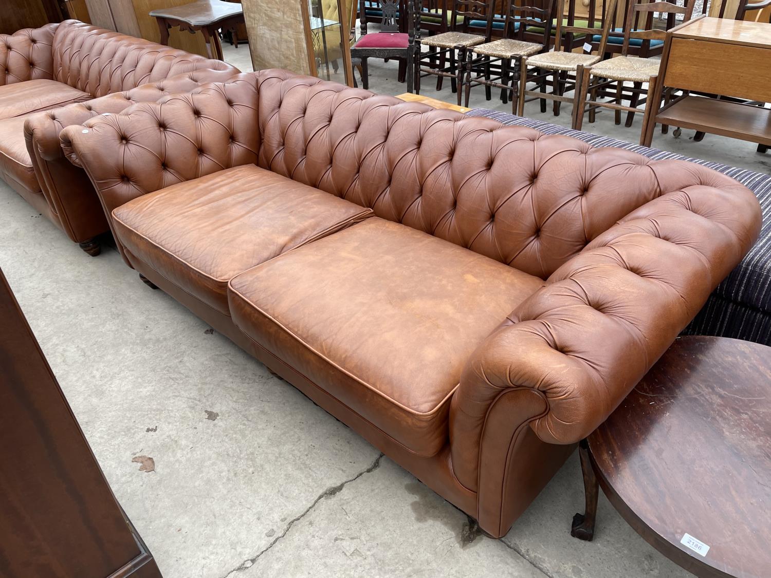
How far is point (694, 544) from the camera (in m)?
0.896
